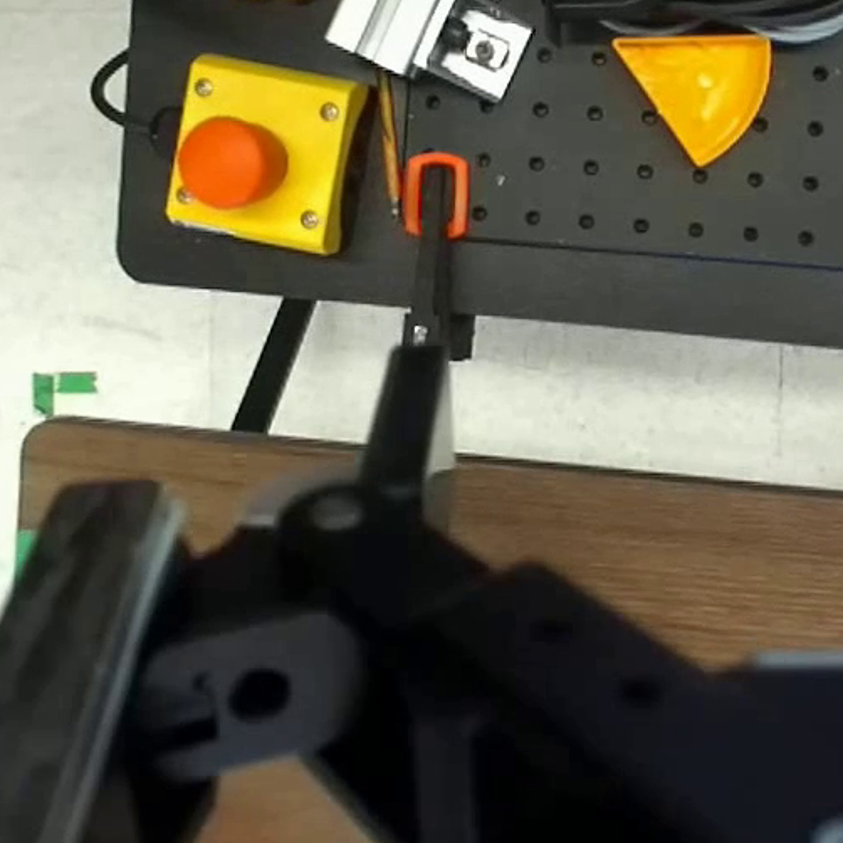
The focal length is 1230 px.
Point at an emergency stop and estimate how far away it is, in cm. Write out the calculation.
Location: (271, 157)
Opposite edges: (178, 137), (351, 171)
Span in pixels = sqrt((351 - 178)**2 + (171 - 137)**2) = 176 px
Actual span ~ 7.9 cm
Depth = focal length * actual span / span in pixels = 1230 * 7.9 / 176 = 55.2 cm
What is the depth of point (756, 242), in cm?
58.9
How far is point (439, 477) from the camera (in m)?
0.132
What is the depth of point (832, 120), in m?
0.583
